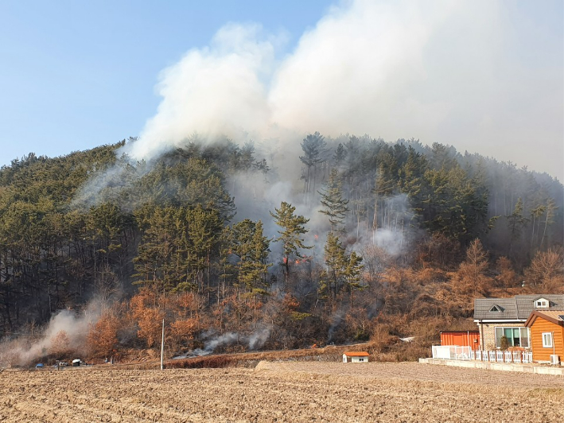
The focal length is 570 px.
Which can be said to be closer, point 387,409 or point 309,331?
point 387,409

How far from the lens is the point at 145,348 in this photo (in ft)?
192

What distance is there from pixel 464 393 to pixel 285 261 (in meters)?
53.3

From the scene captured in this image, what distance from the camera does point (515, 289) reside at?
247 feet

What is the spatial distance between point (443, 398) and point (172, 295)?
155 ft

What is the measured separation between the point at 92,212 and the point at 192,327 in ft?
76.4

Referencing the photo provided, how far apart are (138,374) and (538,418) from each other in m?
27.6

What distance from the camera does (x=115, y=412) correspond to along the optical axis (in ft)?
66.8

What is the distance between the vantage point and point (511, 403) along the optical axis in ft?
68.7

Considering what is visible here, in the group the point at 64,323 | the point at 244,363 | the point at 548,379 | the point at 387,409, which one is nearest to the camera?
the point at 387,409

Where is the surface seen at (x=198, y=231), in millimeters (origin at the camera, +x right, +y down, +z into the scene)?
(-10126, 2466, 68757)

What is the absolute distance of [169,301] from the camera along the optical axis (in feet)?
212

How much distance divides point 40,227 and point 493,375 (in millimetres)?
57060

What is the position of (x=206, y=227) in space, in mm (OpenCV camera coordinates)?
(-9211, 1994, 69131)

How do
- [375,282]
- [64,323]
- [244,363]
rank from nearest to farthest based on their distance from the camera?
1. [244,363]
2. [64,323]
3. [375,282]

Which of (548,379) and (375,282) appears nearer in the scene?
(548,379)

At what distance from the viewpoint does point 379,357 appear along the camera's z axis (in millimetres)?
50118

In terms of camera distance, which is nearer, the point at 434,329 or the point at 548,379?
the point at 548,379

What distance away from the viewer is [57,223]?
71769 millimetres

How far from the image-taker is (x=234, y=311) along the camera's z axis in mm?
65315

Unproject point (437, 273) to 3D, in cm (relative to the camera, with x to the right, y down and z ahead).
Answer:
(2163, 867, 7867)

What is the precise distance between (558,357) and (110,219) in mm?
54095

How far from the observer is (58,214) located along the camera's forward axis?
72957 millimetres
